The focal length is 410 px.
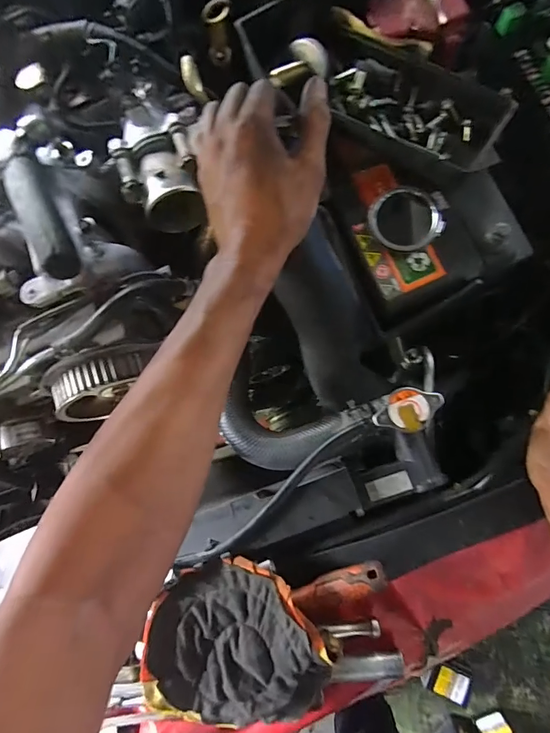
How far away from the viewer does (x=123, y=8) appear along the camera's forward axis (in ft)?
1.388

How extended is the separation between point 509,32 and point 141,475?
579 millimetres

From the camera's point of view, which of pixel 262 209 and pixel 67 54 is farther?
pixel 67 54

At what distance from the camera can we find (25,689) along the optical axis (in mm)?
179

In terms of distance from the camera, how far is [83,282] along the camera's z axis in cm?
42.9

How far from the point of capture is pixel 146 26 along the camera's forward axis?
0.459 meters

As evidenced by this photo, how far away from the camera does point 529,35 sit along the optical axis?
1.432 feet

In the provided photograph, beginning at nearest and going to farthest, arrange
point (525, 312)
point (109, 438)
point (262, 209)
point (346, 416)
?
point (109, 438), point (262, 209), point (346, 416), point (525, 312)

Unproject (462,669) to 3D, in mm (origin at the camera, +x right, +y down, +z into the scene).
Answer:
(543, 878, 1191)

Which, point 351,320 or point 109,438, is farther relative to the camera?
point 351,320

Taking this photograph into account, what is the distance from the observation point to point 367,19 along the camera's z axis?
40.4 cm

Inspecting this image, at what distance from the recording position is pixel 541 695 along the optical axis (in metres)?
1.256

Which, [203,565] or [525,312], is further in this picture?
[525,312]

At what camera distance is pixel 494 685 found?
1.295m

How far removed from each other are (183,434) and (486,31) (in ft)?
1.793

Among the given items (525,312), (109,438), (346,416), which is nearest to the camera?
(109,438)

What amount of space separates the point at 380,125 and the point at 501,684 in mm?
1639

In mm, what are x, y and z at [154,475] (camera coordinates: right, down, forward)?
(-73, 66, 249)

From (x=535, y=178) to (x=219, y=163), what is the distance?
392 millimetres

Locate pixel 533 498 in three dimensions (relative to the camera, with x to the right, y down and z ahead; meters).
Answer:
(0.255, 0.130, 0.405)

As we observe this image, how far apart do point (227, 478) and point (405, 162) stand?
1.321 feet

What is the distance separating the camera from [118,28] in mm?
424

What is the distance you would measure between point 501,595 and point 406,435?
203mm
